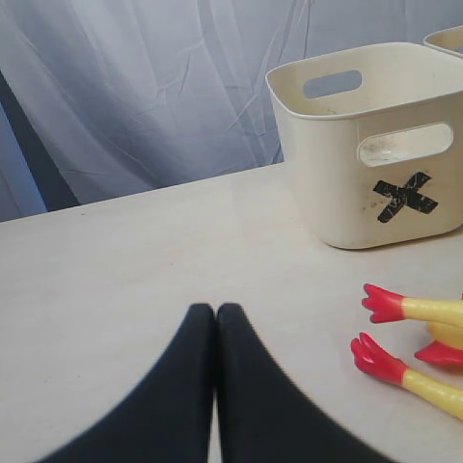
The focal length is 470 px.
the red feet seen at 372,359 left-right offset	0.107 m right
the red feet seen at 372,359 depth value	0.323 m
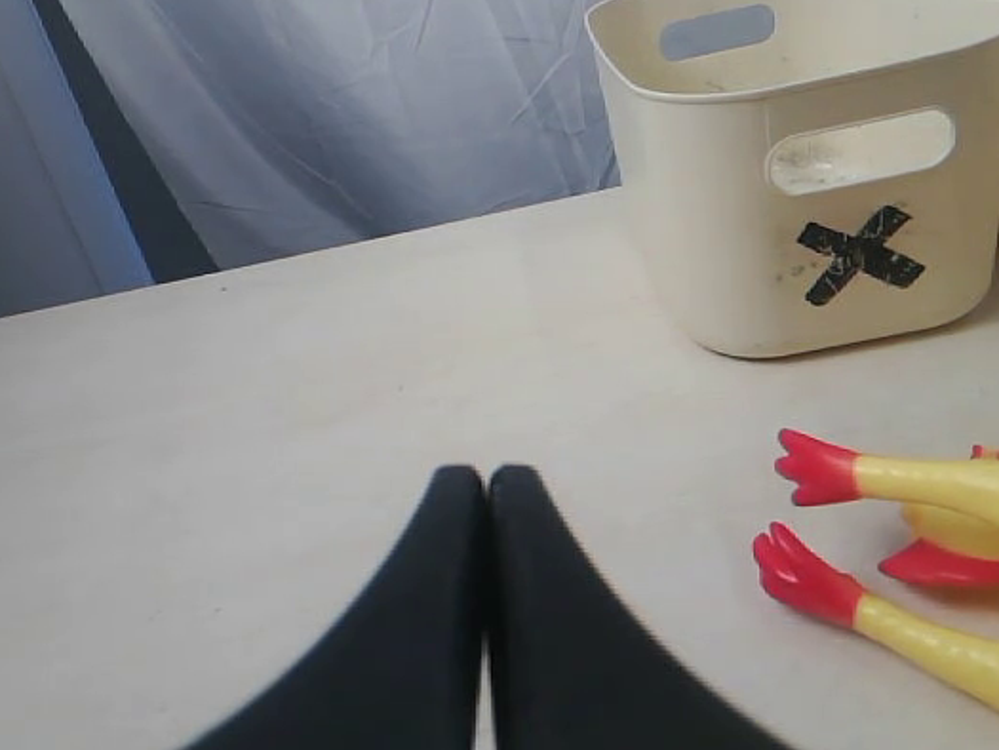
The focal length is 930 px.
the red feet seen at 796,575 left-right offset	0.107 m right
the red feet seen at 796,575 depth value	0.323 m
